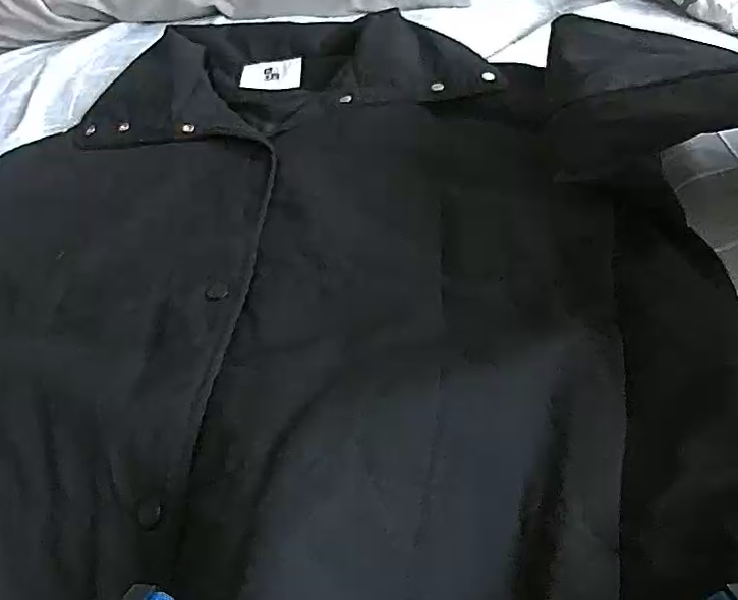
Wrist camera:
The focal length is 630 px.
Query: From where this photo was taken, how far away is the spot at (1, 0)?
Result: 695 mm
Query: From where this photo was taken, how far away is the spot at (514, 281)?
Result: 378 mm
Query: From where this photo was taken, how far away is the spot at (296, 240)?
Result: 426 mm
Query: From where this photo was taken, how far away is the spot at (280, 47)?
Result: 598 mm
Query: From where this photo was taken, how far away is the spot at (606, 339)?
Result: 328 mm
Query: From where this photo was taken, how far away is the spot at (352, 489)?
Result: 242 mm
